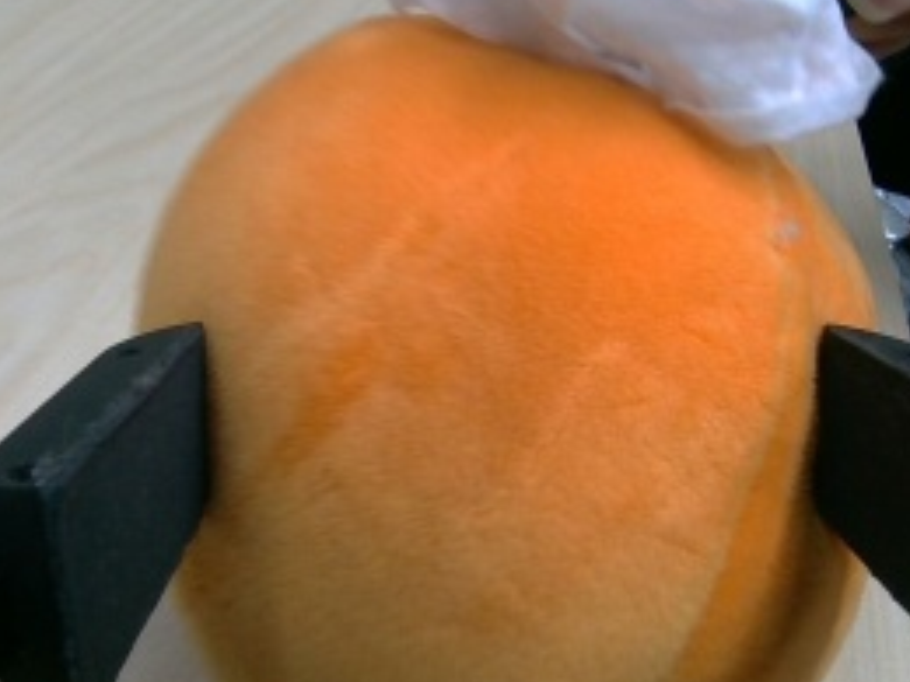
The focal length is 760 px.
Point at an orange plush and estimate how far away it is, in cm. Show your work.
Position in the image: (516, 285)
Endpoints: (215, 375), (813, 375)
Size in pixels = 813 - 215 = 598 px
Physical size: about 7.1 cm
Depth = focal length * physical size / size in pixels = 760 * 7.1 / 598 = 9.0 cm
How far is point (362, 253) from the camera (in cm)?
9.8
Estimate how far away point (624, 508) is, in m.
0.090
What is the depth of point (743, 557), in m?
0.082
